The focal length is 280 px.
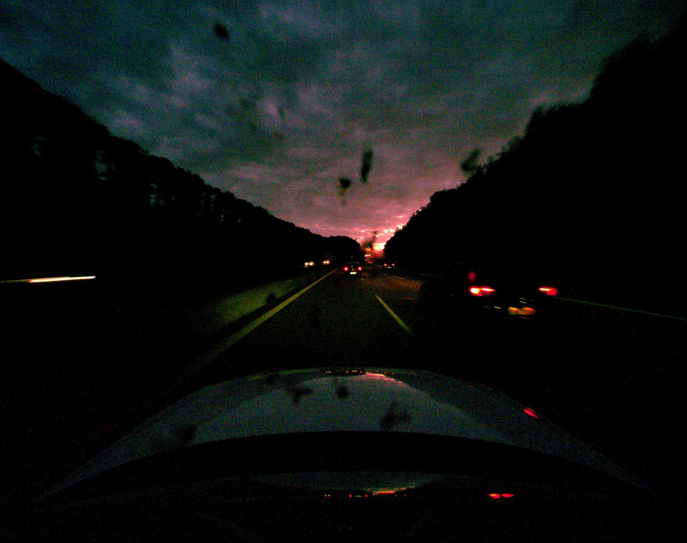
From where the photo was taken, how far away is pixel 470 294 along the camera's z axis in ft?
18.0

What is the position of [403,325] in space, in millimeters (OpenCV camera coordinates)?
(1382, 1250, 6644)

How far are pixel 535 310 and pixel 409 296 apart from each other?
26.5 feet

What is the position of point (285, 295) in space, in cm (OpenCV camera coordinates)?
(-259, 107, 1244)

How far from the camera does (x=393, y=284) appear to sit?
59.4 feet

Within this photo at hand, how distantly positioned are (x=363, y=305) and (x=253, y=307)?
142 inches

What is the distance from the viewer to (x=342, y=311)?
8561mm

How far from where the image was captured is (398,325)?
262 inches

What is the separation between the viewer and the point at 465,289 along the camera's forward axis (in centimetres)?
580

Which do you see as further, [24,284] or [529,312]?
[24,284]

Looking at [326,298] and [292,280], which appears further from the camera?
[292,280]

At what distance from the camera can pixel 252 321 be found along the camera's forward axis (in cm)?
719

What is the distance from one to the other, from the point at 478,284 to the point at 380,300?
5.50 metres

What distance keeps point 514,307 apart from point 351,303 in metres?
6.23

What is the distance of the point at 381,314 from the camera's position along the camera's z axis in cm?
800

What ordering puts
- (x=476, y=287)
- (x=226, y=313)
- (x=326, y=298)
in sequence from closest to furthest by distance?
(x=476, y=287) < (x=226, y=313) < (x=326, y=298)

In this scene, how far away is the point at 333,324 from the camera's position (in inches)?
268

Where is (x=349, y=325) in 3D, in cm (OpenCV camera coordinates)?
(14, 125, 665)

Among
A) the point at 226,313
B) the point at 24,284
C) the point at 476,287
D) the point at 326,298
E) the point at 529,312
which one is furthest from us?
the point at 24,284

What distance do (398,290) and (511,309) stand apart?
33.1 feet

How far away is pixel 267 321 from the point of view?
718 cm

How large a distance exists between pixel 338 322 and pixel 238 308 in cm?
287

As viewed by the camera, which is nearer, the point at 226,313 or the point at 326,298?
the point at 226,313
